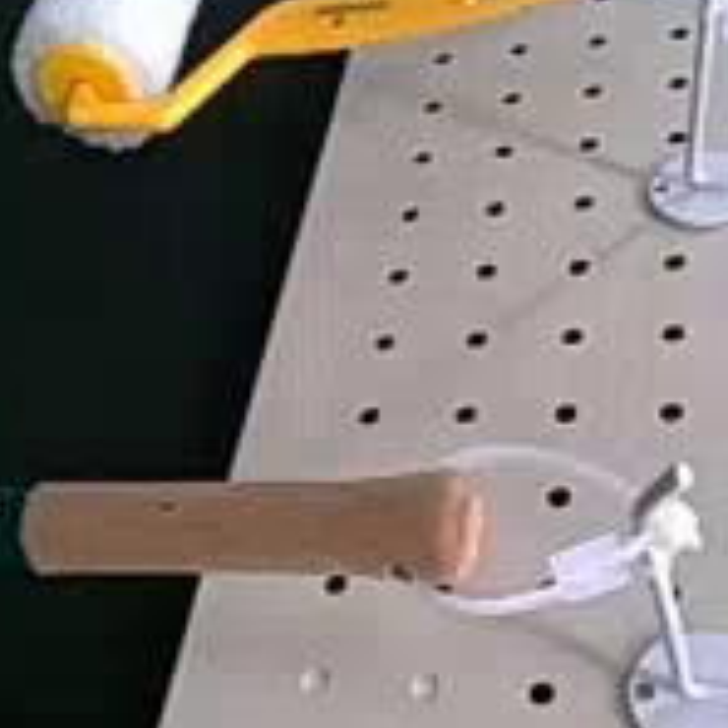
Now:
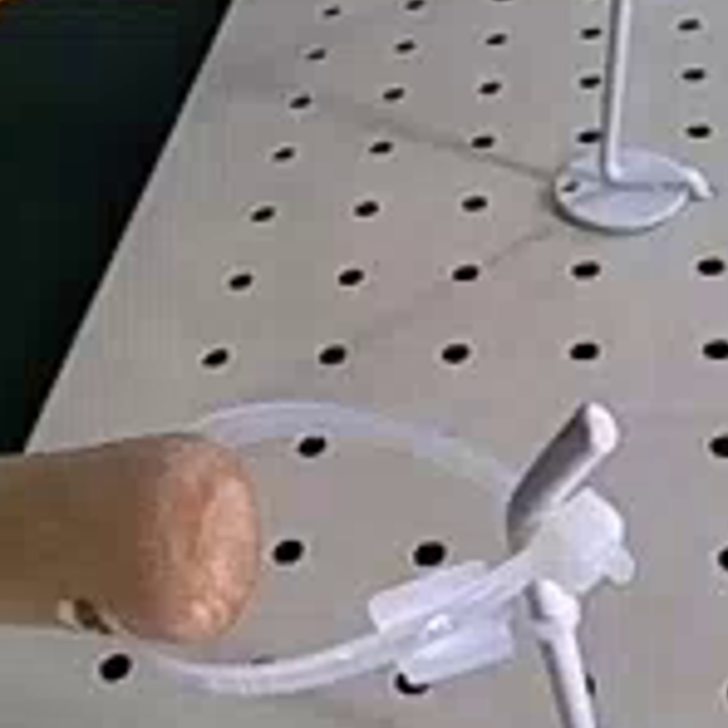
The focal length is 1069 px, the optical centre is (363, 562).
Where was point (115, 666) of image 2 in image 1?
[335, 583]
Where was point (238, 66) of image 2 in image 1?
[377, 70]
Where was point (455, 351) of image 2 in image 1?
[572, 335]
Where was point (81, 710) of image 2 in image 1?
[315, 615]
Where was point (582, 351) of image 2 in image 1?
[672, 333]
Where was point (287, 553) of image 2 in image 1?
hidden
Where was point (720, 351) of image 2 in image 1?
out of view
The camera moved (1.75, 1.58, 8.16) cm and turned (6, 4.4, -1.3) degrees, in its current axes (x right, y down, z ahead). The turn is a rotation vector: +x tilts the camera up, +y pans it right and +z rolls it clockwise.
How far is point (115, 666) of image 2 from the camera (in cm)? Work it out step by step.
In image 1: (335, 583)
Lens distortion: small
Corrected for the turn = (335, 583) rotated by (-6, -4.4, 1.3) degrees = (250, 694)
Disparity in x = 250 - 115 = 135 px
Pixels from centre = 250 - 363 = -113 px
Depth = (focal length × move right - pixels from centre × move ahead) / disparity = (1069 × 1.75 - (-113) × 8.16) / 135 = (1870.75 - (-922.08)) / 135 = 2792.83 / 135 = 20.7 cm
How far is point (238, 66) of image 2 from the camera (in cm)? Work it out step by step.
In image 1: (377, 70)
Lens distortion: small
Corrected for the turn = (377, 70) rotated by (-6, -4.4, 1.3) degrees = (305, 199)
Disparity in y = 199 - 66 = 133 px
Pixels from centre = 199 - 562 = -363 px
Depth = (focal length × move down - pixels from centre × move ahead) / disparity = (1069 × 1.58 - (-363) × 8.16) / 133 = (1689.02 - (-2962.08)) / 133 = 4651.1 / 133 = 35.0 cm
